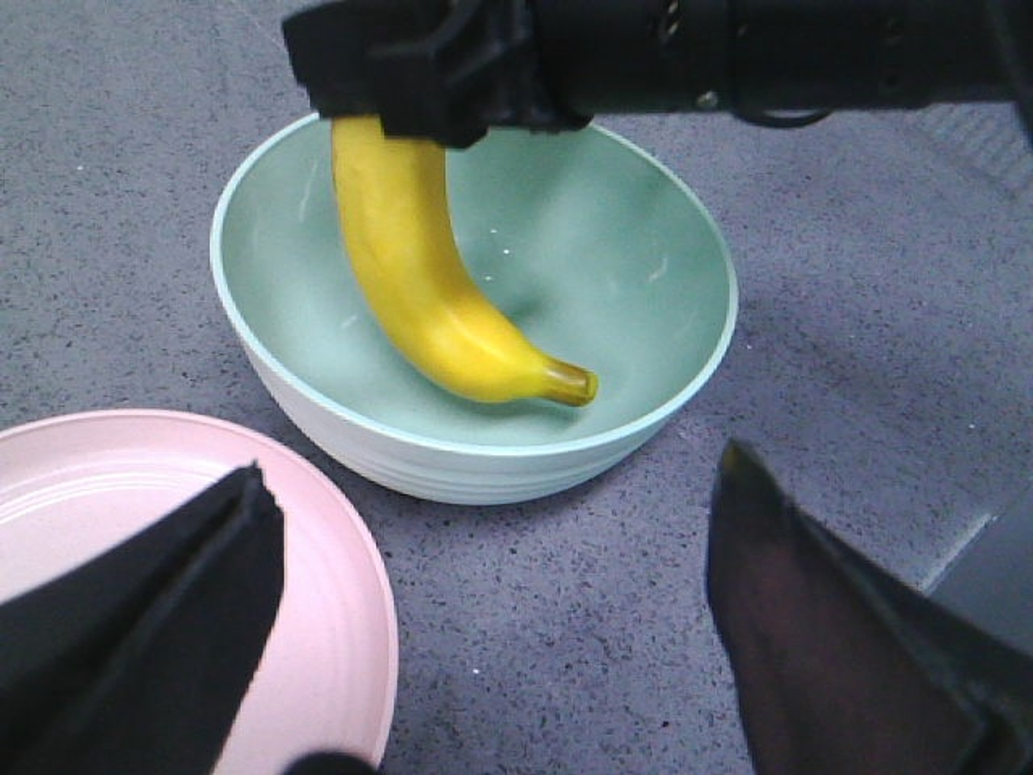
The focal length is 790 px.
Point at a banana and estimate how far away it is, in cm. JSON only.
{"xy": [428, 305], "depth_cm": 29.3}
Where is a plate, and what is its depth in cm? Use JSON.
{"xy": [87, 477], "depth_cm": 30.0}
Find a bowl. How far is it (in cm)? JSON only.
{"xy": [583, 238], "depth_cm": 37.2}
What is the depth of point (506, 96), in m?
0.20
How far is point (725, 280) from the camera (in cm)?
30.1
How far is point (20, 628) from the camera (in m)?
0.07
